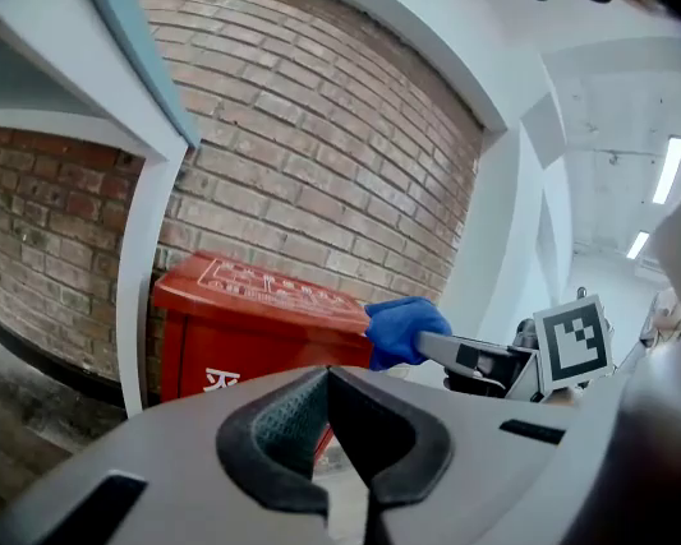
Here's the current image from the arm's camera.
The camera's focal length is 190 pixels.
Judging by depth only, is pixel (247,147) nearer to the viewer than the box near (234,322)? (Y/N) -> N
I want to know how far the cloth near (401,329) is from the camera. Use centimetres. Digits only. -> 22.1
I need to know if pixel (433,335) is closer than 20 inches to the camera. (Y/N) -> Y
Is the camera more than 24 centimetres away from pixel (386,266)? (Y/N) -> Y
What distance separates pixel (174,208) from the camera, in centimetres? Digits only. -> 31.4
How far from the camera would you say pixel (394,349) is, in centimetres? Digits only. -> 21.5
